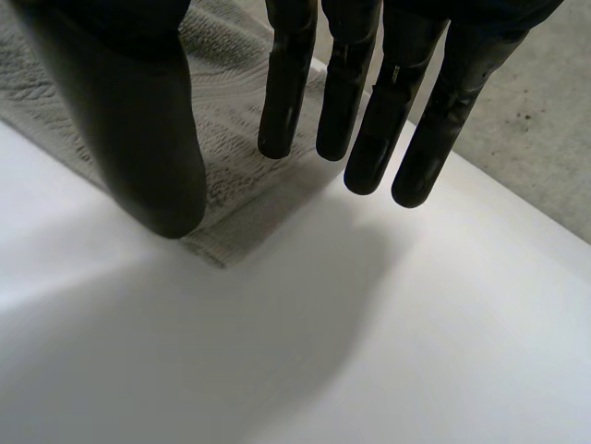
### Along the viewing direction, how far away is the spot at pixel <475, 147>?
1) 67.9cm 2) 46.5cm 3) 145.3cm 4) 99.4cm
2)

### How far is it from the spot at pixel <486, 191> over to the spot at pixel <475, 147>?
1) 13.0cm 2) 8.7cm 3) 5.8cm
2)

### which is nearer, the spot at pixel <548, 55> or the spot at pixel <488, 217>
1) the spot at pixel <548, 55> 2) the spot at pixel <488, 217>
2)

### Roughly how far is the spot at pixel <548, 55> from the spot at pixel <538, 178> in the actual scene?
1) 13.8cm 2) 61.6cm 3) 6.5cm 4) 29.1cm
1)

